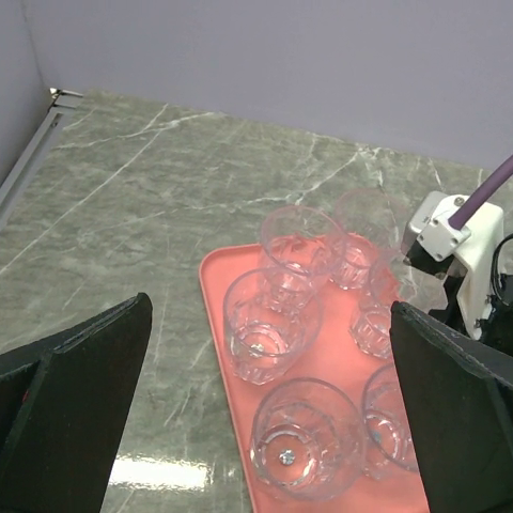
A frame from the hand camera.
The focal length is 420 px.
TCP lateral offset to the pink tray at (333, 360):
5.4 centimetres right
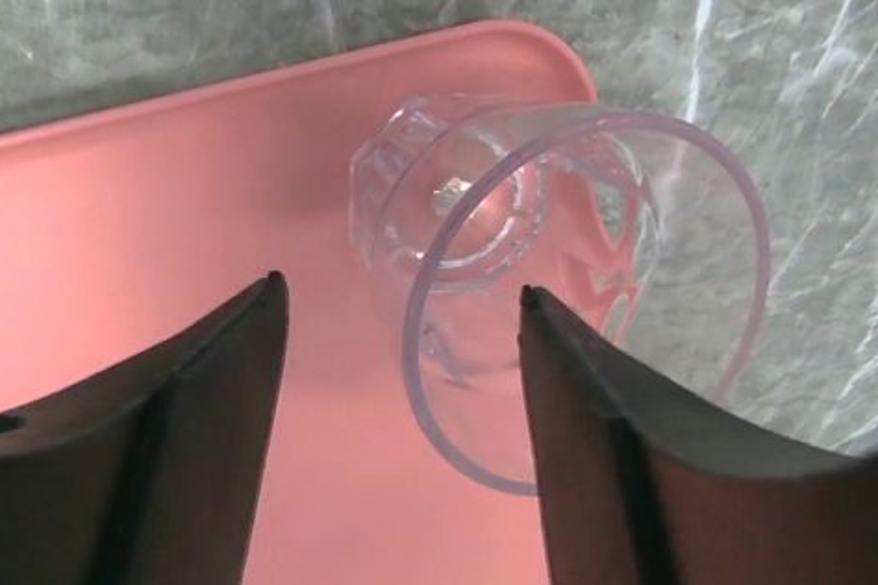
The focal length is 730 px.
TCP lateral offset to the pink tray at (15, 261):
10.4 centimetres left
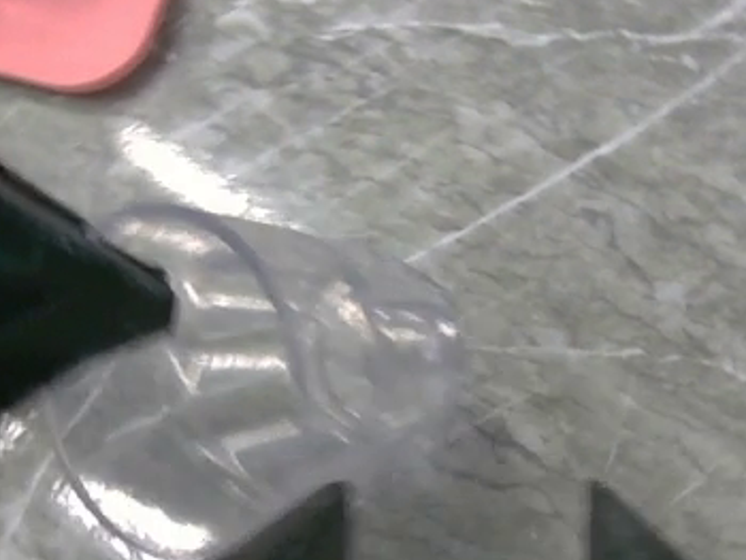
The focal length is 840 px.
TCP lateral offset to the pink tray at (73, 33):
18.4 centimetres left
